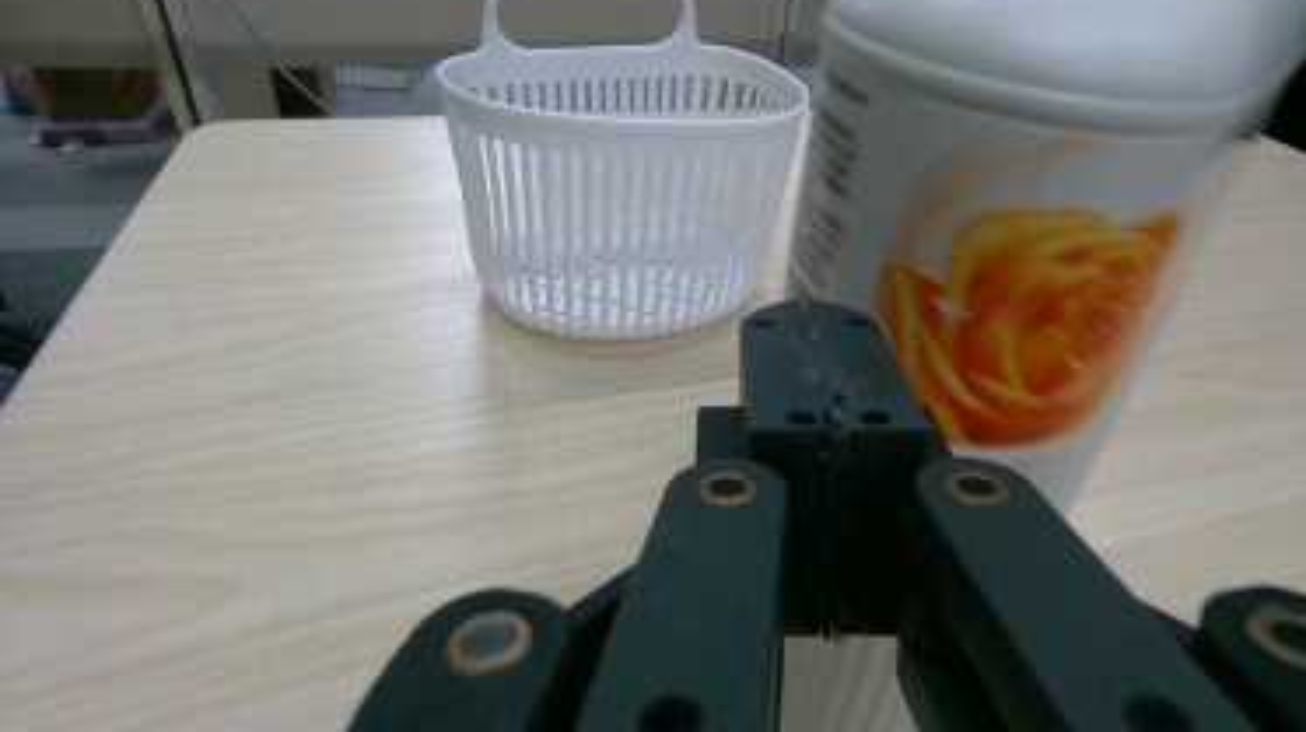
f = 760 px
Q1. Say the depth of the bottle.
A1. approximately 10.4 centimetres

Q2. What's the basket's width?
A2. approximately 14.7 centimetres

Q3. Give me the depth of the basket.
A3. approximately 25.5 centimetres

